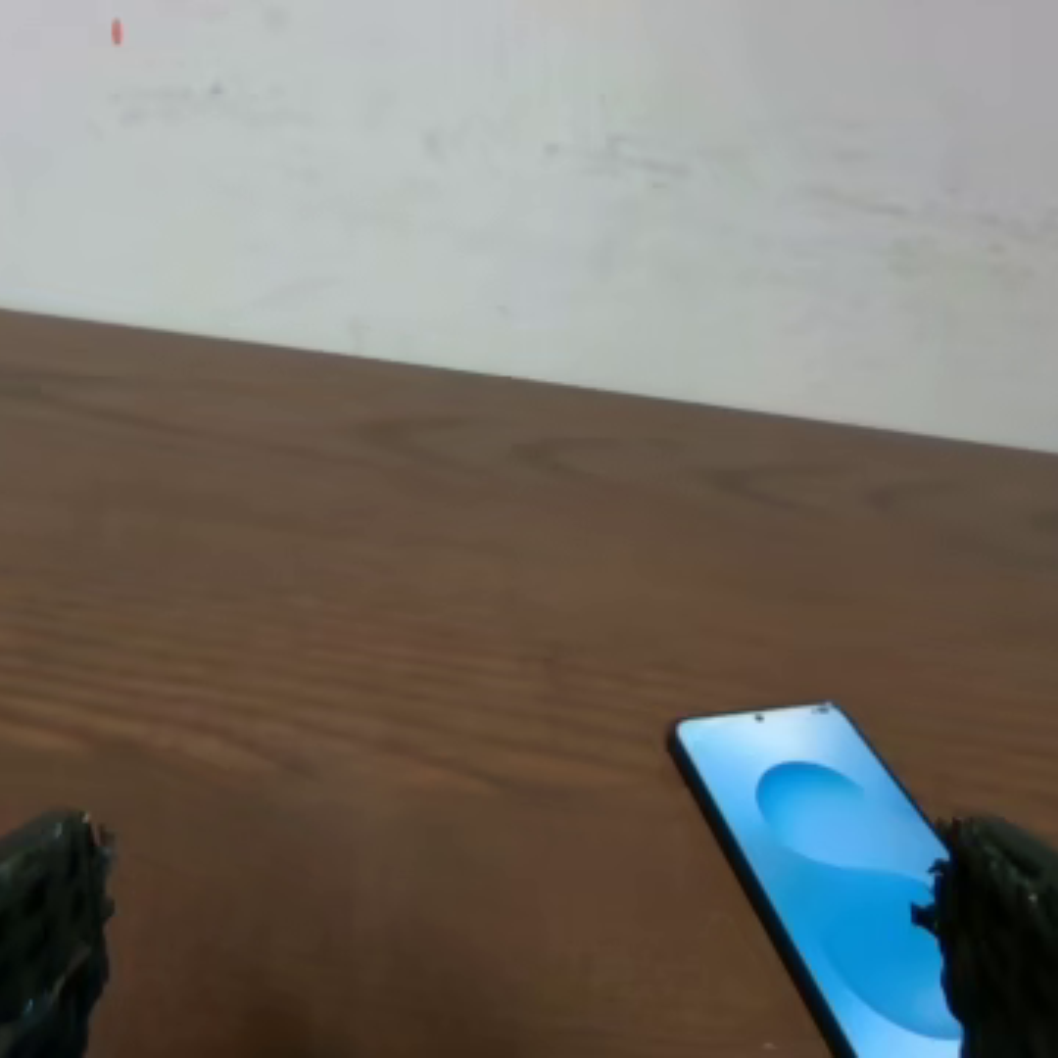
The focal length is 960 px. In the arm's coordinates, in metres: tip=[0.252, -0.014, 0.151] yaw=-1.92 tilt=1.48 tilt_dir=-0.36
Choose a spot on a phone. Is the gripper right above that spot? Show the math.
Phone: pixel (815, 818)
Going straight down, the gripper lands: below the image
Error right in the image: about 0.127 m
Error up in the image: about 0.160 m
Image right, in the arm's axes = (cos(yaw), sin(yaw)) = (cos(-1.92), sin(-1.92)) = (-0.342, -0.940)
Image up, in the arm's axes = (-sin(yaw), cos(yaw)) = (0.940, -0.342)
Move = error right * image right + error up * image up = 0.127 * (-0.342, -0.940) + 0.160 * (0.940, -0.342) = (0.107, -0.174) m
New position = tip + move = (0.252, -0.014) + (0.107, -0.174) = (0.359, -0.188) m
Length of the move = sqrt(0.107^2 + (-0.174)^2) = 0.204 m
Lined up (within 0.02 m)? 0.204 >= 0.02, so no
